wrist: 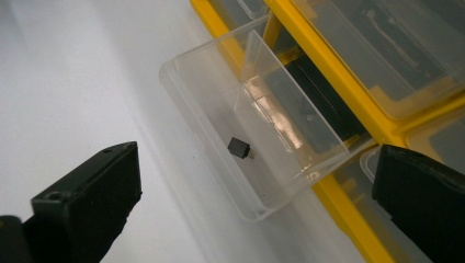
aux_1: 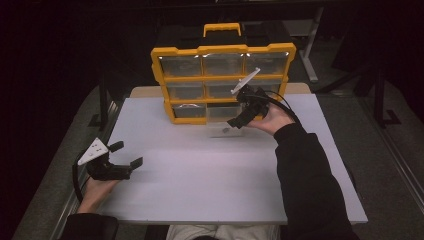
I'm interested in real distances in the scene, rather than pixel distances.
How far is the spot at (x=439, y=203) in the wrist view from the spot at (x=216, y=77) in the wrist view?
Approximately 18.3 cm.
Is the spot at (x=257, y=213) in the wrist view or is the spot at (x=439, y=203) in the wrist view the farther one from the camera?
The spot at (x=257, y=213) in the wrist view, by depth.
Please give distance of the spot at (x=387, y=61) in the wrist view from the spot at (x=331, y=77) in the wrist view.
My estimate is 3.2 cm.
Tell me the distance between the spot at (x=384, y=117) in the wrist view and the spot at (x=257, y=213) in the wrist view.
That's roughly 9.6 cm.
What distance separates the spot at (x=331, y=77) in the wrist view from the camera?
Its depth is about 15.8 cm.
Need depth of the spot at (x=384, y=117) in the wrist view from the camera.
Close to 14.5 cm.
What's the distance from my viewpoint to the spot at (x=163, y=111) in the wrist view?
Somewhere near 26.0 cm.
